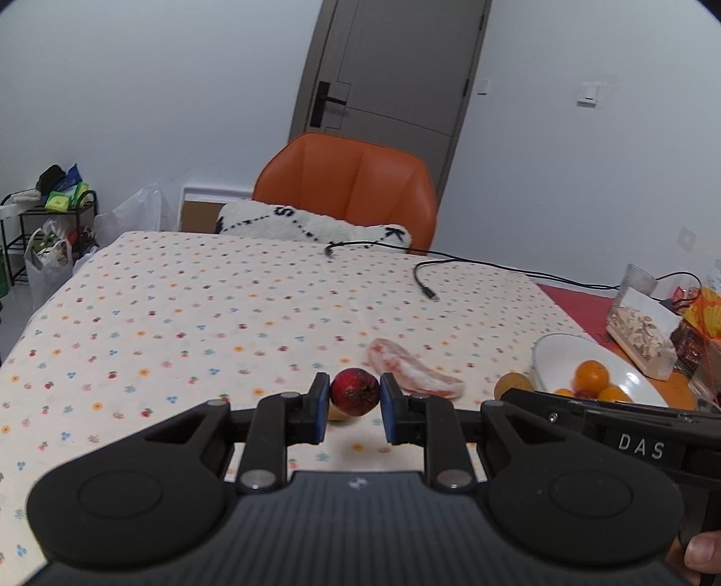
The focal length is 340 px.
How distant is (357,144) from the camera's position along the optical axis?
2.860ft

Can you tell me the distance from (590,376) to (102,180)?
1.969 meters

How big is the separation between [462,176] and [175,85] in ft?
4.992

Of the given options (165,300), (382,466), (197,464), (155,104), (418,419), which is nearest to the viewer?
(197,464)

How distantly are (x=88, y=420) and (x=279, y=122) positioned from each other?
1.579 meters

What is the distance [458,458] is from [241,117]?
5.480 ft

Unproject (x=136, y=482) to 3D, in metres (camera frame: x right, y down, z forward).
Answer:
(-0.045, 0.037, 0.049)

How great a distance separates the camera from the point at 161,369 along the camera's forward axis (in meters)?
0.214

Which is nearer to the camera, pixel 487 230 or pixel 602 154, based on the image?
pixel 602 154

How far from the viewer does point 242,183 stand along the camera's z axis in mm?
1521

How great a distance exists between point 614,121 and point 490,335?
100.1cm

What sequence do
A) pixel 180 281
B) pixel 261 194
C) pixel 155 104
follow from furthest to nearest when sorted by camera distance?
pixel 155 104, pixel 261 194, pixel 180 281

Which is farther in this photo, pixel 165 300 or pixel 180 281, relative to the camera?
pixel 180 281

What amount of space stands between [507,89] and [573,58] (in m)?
0.427

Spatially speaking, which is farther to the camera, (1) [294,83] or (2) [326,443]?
(1) [294,83]

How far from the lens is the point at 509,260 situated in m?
1.279

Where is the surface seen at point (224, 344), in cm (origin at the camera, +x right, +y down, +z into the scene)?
(-10.9, 3.5, 25.8)

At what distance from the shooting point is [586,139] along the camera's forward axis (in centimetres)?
86.4

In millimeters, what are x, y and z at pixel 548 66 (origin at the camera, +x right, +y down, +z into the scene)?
(796, -977, 965)

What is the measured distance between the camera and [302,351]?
27.6 centimetres

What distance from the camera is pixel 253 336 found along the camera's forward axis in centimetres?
27.8

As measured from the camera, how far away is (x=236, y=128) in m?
1.373

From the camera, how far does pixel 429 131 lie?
1.598m
